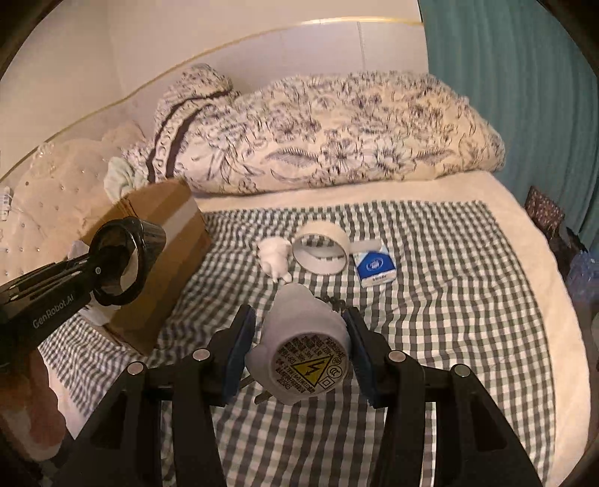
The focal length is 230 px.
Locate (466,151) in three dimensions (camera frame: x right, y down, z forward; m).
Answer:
(0.436, -0.261, 0.443)

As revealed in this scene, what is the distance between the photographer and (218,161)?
52.6cm

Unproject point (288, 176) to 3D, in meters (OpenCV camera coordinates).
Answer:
(-0.025, -0.177, 0.524)

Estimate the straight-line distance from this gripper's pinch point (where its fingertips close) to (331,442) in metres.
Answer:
0.161

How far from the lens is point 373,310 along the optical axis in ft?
0.919

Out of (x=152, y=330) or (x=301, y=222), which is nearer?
(x=152, y=330)

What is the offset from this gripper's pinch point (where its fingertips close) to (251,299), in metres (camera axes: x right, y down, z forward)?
(-0.073, 0.034, 0.207)

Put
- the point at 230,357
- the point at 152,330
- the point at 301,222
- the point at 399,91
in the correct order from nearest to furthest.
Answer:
1. the point at 230,357
2. the point at 152,330
3. the point at 301,222
4. the point at 399,91

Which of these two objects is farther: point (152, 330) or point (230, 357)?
point (152, 330)

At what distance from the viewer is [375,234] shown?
382mm

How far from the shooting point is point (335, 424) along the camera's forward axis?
7.35 inches

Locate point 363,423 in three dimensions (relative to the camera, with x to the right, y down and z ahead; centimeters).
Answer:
(6.5, 17.3, 18.0)

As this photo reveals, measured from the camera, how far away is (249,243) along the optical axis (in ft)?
1.407

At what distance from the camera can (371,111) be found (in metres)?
0.531

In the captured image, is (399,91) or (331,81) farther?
(331,81)

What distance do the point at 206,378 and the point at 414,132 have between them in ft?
2.000

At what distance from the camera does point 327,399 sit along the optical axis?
21.1 centimetres

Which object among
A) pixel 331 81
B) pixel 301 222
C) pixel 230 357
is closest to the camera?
pixel 230 357

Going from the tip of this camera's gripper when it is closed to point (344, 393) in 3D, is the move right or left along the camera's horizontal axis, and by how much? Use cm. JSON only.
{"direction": "right", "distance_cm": 4.8}

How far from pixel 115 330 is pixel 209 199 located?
0.487m

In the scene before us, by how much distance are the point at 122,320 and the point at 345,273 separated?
328mm

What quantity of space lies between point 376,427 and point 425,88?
821 millimetres

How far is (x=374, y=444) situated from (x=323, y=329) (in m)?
0.187

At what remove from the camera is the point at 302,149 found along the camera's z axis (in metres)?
0.500

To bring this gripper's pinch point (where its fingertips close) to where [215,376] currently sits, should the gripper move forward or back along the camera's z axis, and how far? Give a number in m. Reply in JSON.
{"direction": "back", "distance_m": 0.063}

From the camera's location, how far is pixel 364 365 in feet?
0.247

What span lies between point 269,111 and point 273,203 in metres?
0.265
